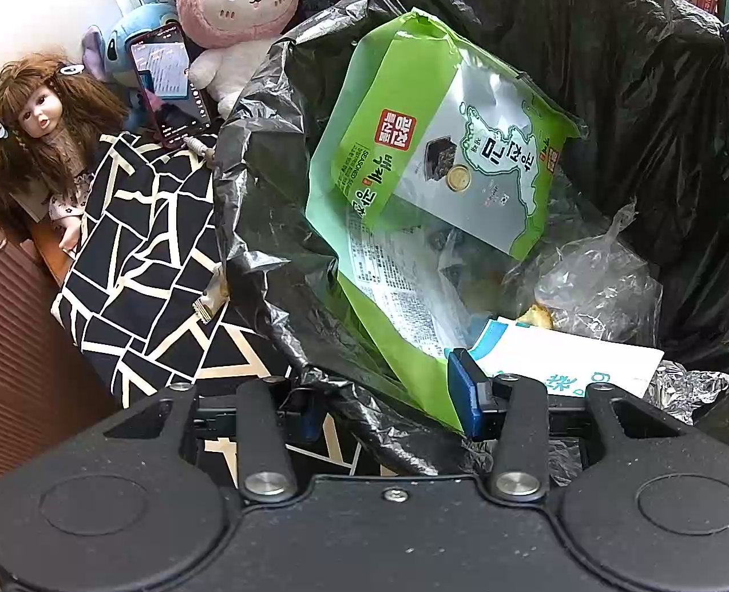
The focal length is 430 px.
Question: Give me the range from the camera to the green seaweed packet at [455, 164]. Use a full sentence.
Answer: The camera sees the green seaweed packet at [455, 164] at a depth of 0.213 m.

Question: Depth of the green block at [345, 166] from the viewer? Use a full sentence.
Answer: I can't answer that: there isn't a green block in the photo.

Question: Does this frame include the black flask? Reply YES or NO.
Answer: NO

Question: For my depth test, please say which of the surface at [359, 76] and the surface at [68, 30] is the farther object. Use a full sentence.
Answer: Between the surface at [359, 76] and the surface at [68, 30], the object deeper in the scene is the surface at [68, 30].

